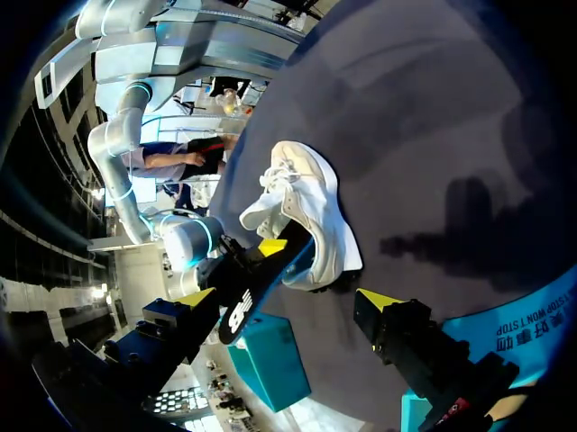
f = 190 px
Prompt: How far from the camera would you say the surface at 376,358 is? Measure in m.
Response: 0.252 m

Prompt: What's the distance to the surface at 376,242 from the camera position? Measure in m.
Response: 0.262 m

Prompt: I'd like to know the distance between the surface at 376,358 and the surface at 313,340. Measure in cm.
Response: 18.3 cm

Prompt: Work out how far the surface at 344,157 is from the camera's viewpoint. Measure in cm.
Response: 29.6 cm

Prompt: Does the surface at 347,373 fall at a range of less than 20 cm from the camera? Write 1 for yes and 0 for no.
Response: 0

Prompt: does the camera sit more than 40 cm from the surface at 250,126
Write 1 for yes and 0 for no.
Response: 1

